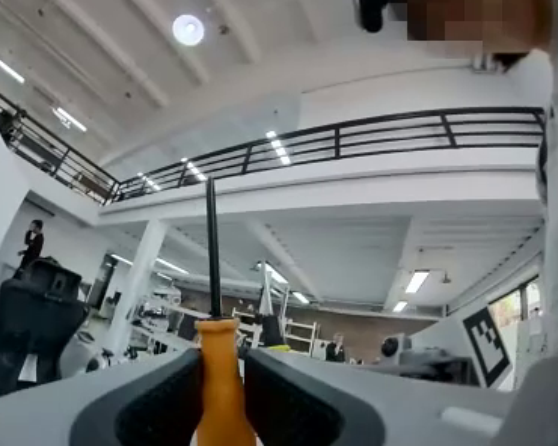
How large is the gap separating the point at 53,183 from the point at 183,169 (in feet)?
9.67

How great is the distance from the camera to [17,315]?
60.6 centimetres

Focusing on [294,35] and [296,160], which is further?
[294,35]

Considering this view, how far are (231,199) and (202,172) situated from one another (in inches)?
56.43

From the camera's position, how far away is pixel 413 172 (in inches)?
83.15

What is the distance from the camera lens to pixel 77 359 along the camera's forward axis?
206.7 cm

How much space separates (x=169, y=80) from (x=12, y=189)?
4.76 m

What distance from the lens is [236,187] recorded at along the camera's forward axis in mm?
2758

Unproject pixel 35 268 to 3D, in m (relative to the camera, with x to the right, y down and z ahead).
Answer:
(-1.231, 0.228, 0.733)

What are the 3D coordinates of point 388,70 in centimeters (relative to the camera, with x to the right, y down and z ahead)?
(194.3, -254.4, 346.8)

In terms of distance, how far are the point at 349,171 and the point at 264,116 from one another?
163.35 inches

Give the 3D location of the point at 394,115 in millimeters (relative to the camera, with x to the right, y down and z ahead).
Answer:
(1542, -1387, 2828)

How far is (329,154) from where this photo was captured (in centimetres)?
294.9

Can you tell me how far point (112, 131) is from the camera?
20.155 feet

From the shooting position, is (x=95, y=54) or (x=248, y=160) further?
(x=95, y=54)

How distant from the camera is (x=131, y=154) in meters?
5.82

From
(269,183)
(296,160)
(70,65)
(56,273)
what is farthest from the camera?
(70,65)

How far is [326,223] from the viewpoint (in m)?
3.26

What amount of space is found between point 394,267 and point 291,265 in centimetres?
191.6

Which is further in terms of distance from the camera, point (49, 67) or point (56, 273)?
point (49, 67)

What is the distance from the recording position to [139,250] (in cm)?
308.5

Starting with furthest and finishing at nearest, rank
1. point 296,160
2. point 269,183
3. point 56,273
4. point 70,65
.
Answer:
point 70,65, point 296,160, point 269,183, point 56,273

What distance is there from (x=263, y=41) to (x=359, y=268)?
5143mm
